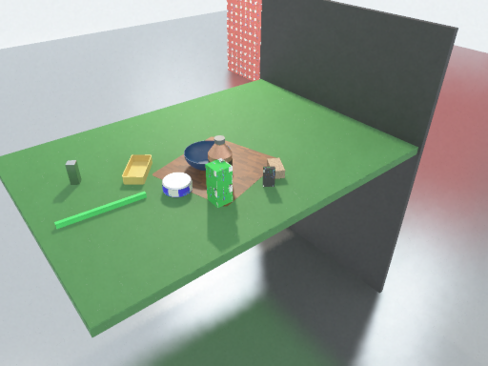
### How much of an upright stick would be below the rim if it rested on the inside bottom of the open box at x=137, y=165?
25 millimetres.

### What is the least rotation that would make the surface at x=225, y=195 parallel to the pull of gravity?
0°.

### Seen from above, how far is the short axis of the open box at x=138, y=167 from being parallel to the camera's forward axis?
89°.

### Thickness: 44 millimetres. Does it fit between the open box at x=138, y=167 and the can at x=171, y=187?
Yes.

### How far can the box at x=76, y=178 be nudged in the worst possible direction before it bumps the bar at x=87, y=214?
158 millimetres.

